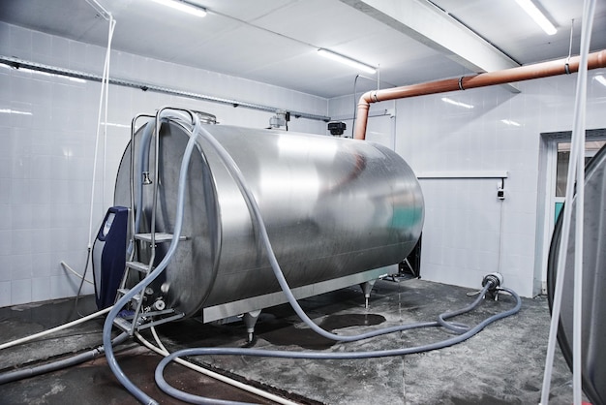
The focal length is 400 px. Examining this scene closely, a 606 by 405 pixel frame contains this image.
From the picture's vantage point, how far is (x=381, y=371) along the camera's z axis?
2586mm

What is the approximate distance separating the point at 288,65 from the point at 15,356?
3809 millimetres

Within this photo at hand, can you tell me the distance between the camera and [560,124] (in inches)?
168

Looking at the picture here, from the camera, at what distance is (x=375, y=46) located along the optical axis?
4109mm

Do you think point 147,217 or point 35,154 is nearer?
point 147,217

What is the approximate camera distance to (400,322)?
11.7 feet

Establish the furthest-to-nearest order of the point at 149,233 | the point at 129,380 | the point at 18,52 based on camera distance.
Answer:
the point at 18,52, the point at 149,233, the point at 129,380

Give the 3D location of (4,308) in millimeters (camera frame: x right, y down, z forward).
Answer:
(-2705, 960, 3664)

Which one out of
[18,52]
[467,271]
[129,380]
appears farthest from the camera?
[467,271]

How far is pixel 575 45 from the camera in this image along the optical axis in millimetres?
3924

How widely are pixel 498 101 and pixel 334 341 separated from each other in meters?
3.43

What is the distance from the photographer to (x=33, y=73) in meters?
3.81

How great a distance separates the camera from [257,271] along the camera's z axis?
2.74m

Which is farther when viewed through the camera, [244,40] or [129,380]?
[244,40]

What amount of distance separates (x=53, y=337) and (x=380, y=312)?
2741 mm

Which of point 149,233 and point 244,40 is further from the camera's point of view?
point 244,40

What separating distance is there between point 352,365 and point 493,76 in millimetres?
3067

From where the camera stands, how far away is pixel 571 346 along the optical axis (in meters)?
1.27

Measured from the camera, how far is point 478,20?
3406 mm

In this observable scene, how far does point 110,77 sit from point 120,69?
15 centimetres

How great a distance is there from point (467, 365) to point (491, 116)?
3.14 m

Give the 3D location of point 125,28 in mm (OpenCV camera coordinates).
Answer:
(-1632, -1596, 3717)

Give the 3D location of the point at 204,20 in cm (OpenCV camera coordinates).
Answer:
(-86, -158, 353)
